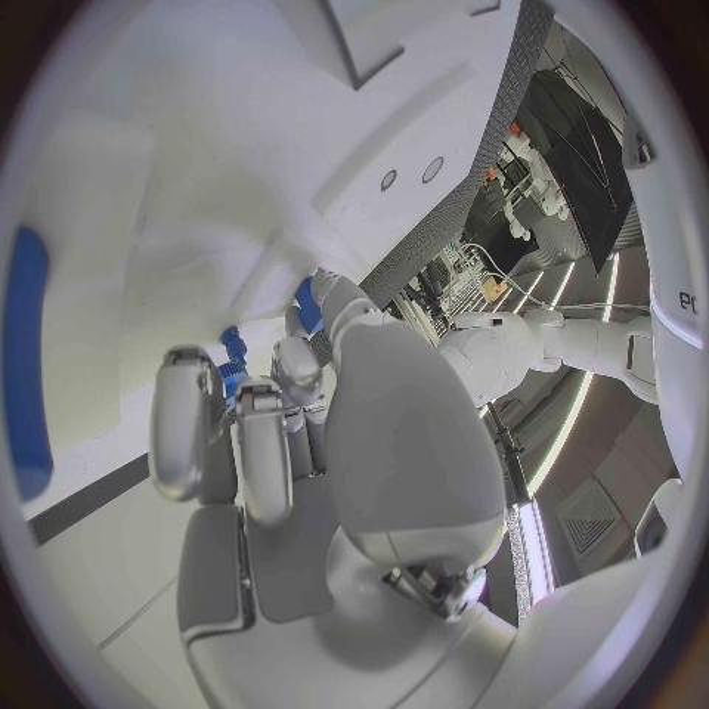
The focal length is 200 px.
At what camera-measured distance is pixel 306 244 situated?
0.112 metres

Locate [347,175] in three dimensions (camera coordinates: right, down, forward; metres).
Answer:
(0.000, -0.073, 0.086)

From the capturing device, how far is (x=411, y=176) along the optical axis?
116 mm

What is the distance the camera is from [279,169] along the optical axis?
0.063 m

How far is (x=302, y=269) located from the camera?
13.1cm

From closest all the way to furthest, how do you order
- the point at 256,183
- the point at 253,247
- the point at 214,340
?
the point at 256,183, the point at 253,247, the point at 214,340

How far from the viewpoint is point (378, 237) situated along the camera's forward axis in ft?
0.555

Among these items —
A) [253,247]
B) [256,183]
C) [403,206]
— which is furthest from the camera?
[403,206]

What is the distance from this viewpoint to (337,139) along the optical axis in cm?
6.7

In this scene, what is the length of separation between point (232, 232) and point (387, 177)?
0.303ft

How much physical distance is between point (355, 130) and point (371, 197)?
44mm

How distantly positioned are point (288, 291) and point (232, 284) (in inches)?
2.05

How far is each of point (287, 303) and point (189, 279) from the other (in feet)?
0.289

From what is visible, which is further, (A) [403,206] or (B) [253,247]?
(A) [403,206]

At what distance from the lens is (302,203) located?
3.33 inches

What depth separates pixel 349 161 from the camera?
0.264 ft

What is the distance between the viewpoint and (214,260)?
0.074 meters

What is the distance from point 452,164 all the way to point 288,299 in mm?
172

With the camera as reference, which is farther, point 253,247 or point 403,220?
point 403,220

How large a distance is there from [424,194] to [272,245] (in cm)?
14.4

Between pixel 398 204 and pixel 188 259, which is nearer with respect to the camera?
pixel 188 259

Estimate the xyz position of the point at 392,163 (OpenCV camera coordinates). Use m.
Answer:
(0.026, -0.089, 0.093)

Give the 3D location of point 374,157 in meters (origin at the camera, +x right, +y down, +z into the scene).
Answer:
(0.014, -0.082, 0.083)
